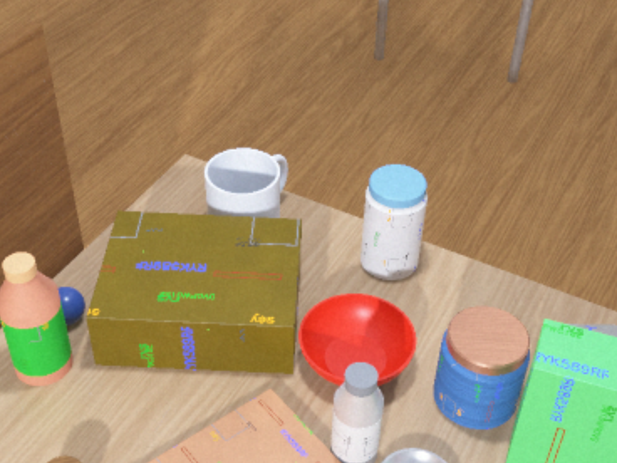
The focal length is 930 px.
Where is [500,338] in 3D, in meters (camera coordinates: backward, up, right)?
(-0.905, -0.104, 0.187)

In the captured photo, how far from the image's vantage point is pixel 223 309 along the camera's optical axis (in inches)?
37.69

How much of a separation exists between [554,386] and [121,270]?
464 mm

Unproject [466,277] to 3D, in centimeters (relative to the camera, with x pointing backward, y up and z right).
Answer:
(-110.7, -5.5, 18.9)

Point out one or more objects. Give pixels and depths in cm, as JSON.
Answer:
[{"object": "mug", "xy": [245, 178], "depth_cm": 115.4}, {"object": "box", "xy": [198, 292], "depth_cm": 97.4}, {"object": "bowl", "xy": [356, 336], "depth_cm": 102.9}, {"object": "jar", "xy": [393, 222], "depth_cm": 103.2}]

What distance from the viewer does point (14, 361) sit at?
961mm

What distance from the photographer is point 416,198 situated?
40.16 inches

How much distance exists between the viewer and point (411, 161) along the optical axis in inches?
90.52

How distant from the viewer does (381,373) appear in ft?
3.25

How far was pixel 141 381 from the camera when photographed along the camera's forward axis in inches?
38.61

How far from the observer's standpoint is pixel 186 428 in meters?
0.94

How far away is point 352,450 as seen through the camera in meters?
0.88
